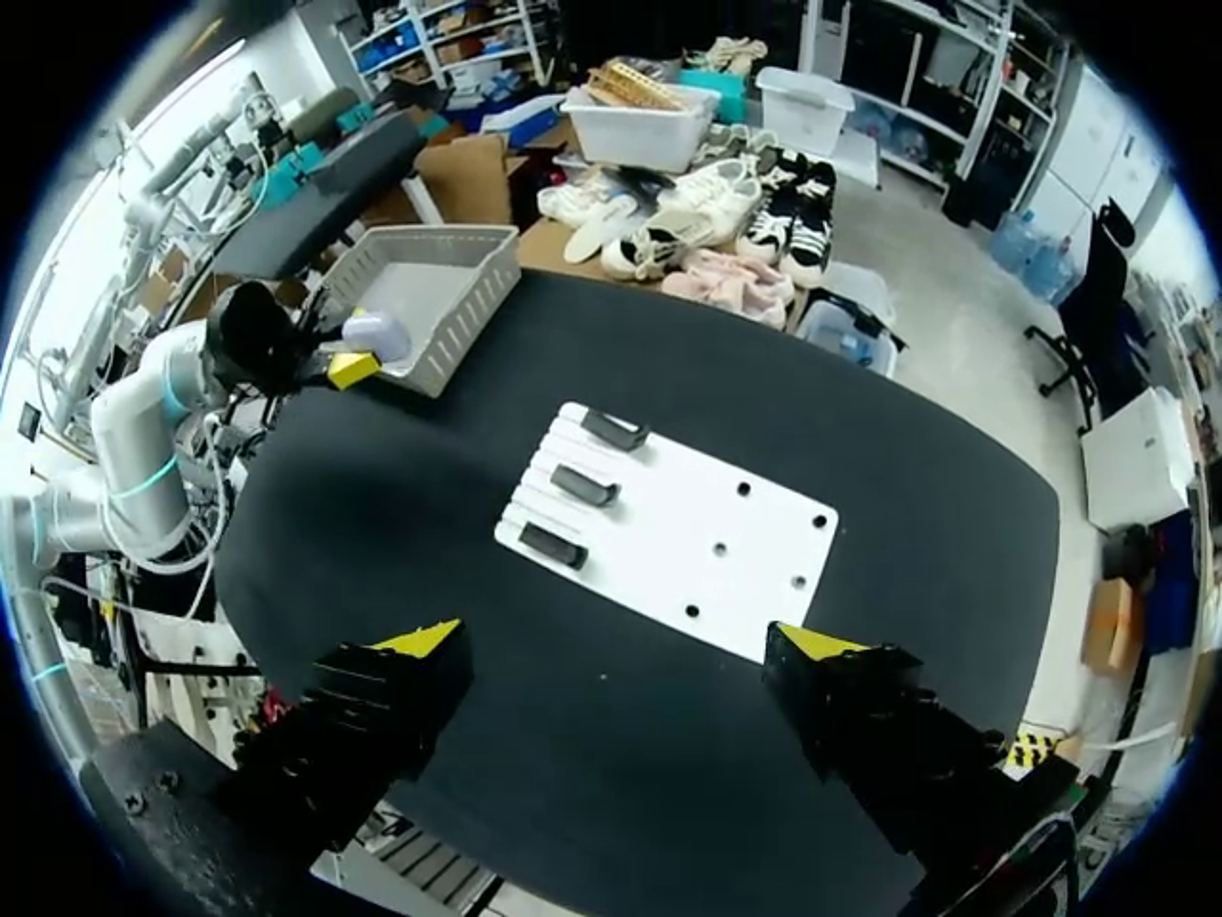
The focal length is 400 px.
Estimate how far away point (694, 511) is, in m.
0.36
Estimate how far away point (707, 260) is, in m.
0.71
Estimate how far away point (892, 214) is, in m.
1.52
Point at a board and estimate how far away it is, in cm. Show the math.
Position in the image: (736, 554)
Endpoints: (634, 610), (702, 452)
Span in pixels = sqrt((702 - 634)^2 + (610 - 452)^2) = 172 px
Physical span ≈ 16.1 cm
Depth = focal length * physical span / span in pixels = 400 * 16.1 / 172 = 37.4 cm
